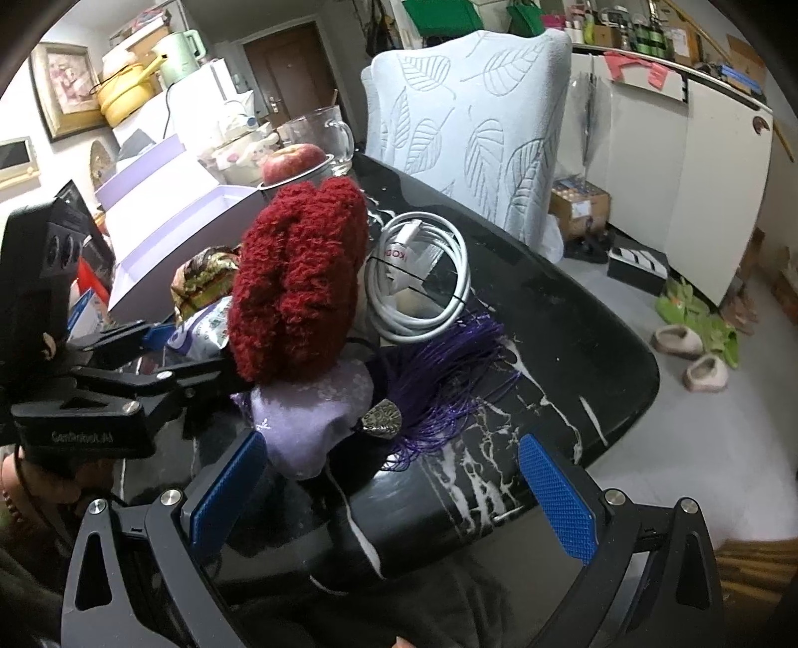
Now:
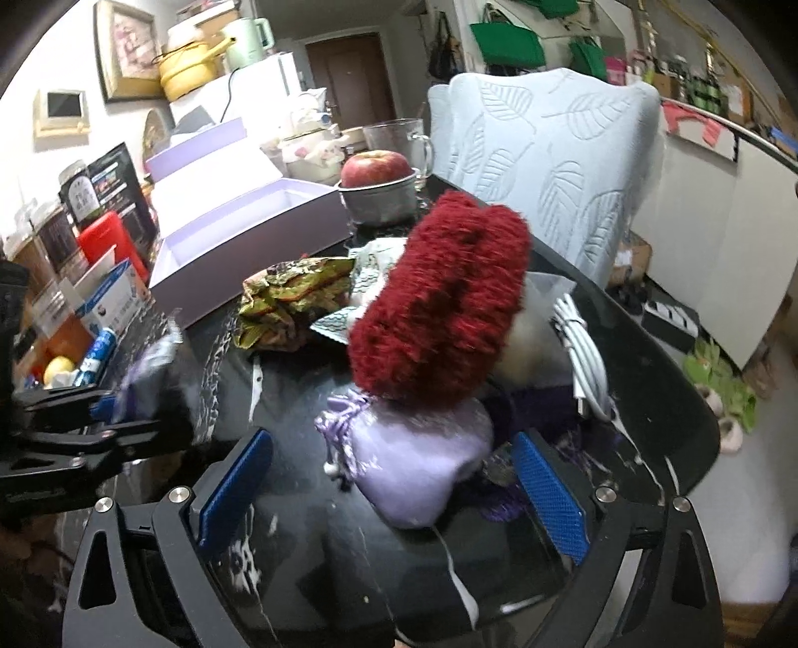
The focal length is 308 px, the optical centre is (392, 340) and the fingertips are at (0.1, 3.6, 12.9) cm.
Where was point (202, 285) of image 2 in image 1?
[153, 298]
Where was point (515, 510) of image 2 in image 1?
[408, 458]
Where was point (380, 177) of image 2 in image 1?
[293, 170]
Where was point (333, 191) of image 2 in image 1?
[256, 191]
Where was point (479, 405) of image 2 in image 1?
[362, 367]
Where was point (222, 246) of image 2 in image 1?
[168, 257]
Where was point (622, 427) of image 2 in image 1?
[524, 370]
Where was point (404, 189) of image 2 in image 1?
[320, 176]
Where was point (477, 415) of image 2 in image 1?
[354, 377]
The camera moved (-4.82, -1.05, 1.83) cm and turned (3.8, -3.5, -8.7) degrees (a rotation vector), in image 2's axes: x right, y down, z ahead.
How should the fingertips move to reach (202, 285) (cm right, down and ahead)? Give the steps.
Match in image 1: (153, 298)
Lens distortion: too large to triangulate
Estimated depth ≈ 25.7 cm
Right of the camera ≈ -18.6 cm
Down from the camera ≈ -5.4 cm
From the fingertips = (right, down, depth) − fingertips = (-18.6, -5.4, 25.7) − (0.1, 3.6, 12.9) = (-18.7, -9.0, 12.8) cm
Between the fingers? no
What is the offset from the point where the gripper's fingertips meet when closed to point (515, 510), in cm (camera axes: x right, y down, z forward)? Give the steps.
Match in image 1: (408, 458)
Lens distortion: too large to triangulate
Estimated depth ≈ 11.2 cm
Right of the camera ≈ 5.4 cm
Down from the camera ≈ 7.5 cm
From the fingertips = (right, down, depth) − fingertips = (5.4, 7.5, 11.2) − (0.1, 3.6, 12.9) = (5.3, 3.9, -1.7) cm
Between the fingers? no
